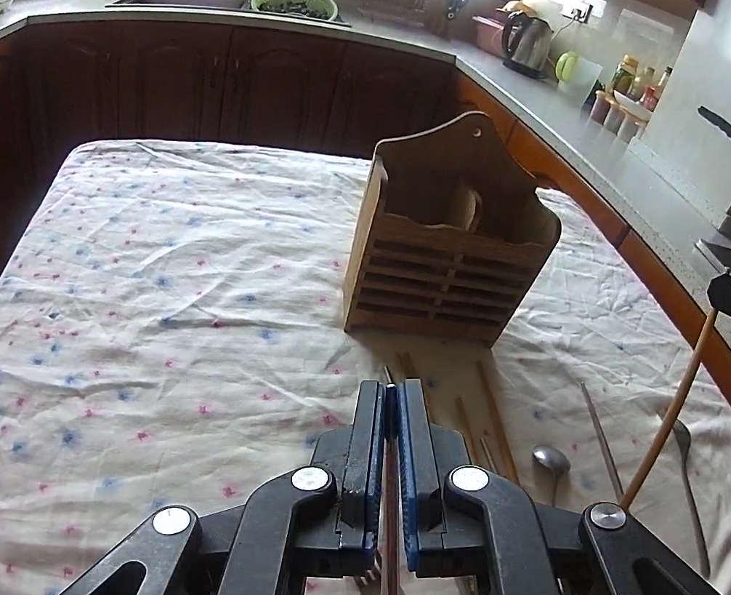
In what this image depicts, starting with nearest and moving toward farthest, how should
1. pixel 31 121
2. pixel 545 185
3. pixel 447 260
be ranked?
pixel 447 260
pixel 545 185
pixel 31 121

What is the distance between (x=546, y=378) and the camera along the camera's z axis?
388 millimetres

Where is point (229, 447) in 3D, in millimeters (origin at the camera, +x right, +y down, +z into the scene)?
(-89, 98, 272)

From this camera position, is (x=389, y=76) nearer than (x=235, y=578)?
No

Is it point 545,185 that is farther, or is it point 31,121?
point 31,121

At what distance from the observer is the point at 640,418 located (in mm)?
372

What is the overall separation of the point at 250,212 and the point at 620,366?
432mm

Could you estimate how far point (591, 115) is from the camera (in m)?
1.15

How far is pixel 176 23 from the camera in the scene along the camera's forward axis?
105.2cm

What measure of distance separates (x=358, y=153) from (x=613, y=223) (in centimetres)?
97.0

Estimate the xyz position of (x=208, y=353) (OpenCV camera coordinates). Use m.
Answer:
(-0.118, 0.042, 0.323)

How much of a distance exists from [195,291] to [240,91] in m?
1.12

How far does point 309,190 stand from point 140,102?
3.460 feet

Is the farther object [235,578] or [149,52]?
[149,52]

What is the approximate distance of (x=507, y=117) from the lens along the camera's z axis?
1.04 m

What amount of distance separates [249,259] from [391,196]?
0.15m

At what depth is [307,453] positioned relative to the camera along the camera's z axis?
11.23 inches

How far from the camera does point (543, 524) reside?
6.5cm

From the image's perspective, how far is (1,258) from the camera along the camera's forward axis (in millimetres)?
1079

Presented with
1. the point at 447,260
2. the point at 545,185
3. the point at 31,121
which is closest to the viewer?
the point at 447,260

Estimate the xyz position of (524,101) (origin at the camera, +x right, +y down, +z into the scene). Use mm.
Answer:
(404, -500, 1021)

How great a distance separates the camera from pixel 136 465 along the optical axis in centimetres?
24.3

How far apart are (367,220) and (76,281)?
0.844 feet
